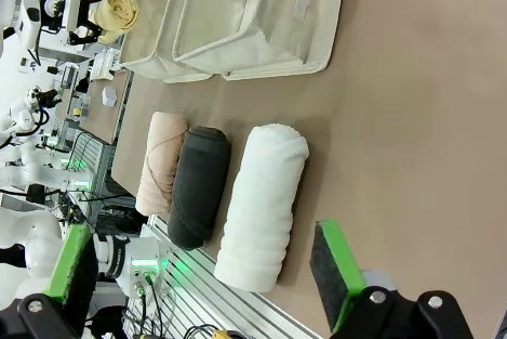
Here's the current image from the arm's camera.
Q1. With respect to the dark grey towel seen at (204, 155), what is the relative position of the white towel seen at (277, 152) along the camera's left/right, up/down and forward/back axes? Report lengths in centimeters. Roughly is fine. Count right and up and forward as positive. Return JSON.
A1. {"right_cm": 9, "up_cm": 1, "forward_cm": -16}

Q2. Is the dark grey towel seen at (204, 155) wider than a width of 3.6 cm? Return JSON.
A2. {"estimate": true}

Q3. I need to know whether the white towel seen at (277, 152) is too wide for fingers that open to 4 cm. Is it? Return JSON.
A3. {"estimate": true}

